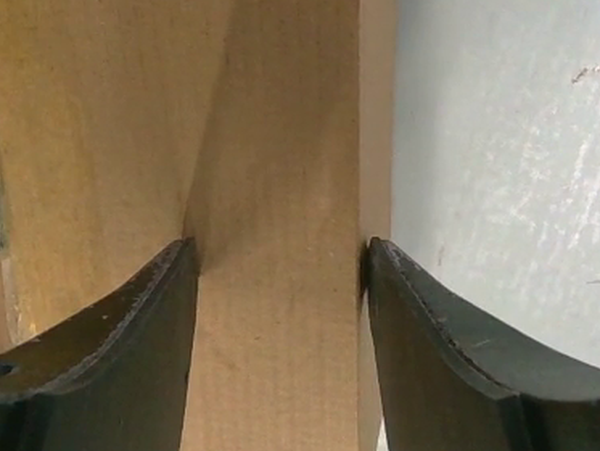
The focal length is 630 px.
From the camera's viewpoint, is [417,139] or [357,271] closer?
[357,271]

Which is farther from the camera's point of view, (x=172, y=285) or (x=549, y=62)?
(x=549, y=62)

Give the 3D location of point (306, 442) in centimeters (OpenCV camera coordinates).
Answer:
(0.1, 5.6, 16.7)

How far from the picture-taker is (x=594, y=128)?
170 mm

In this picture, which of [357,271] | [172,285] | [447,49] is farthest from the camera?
[447,49]

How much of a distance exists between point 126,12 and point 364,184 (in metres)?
0.07

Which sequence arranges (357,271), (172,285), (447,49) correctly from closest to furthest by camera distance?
(172,285) → (357,271) → (447,49)

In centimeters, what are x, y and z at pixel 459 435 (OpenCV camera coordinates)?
(1.8, 2.3, 7.2)

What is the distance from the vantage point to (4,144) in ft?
0.52

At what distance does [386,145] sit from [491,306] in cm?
6.4

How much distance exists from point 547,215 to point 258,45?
10.1 centimetres

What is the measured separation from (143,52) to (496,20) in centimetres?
9.2

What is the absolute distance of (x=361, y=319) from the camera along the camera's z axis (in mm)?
152

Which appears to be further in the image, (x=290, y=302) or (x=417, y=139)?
(x=417, y=139)

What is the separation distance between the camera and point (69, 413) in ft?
0.21

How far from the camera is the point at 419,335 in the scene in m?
0.09

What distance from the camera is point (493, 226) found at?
187 millimetres

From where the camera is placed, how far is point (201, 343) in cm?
16.4

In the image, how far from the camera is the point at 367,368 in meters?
0.16

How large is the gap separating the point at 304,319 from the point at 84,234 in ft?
0.20

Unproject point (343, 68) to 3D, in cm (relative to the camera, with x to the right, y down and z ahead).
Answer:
(0.9, -3.4, 13.2)

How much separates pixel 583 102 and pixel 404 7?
5.5 centimetres

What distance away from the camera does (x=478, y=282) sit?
195 mm
